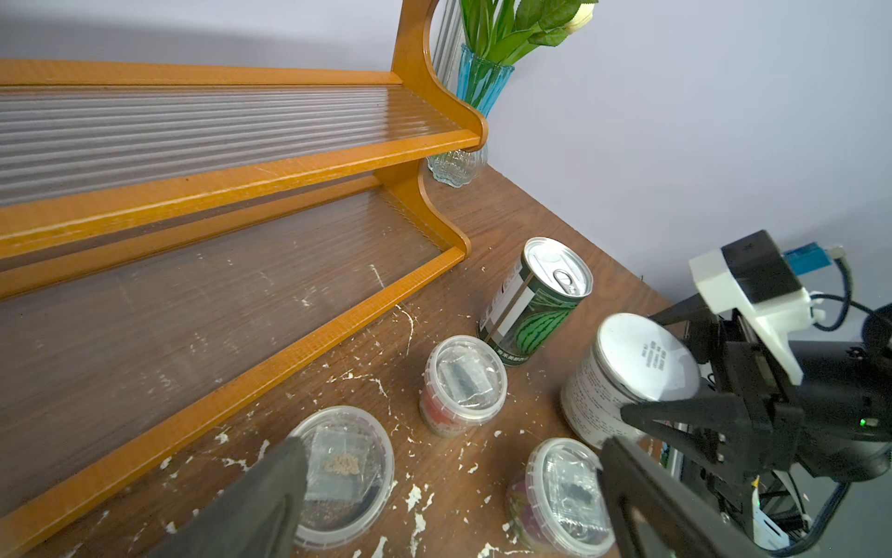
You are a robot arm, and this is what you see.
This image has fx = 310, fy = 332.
Query: Tool tip moves 11cm along its heading. Still short of the watermelon tin at pixel <546, 285> afterwards? Write 1 for yes and 0 for no.
Result: 1
Query: Looking at the image, is the watermelon tin at pixel <546, 285> situated on the gripper's left or right? Answer in a sentence.
Result: With respect to the fingers, the watermelon tin at pixel <546, 285> is located on the right.
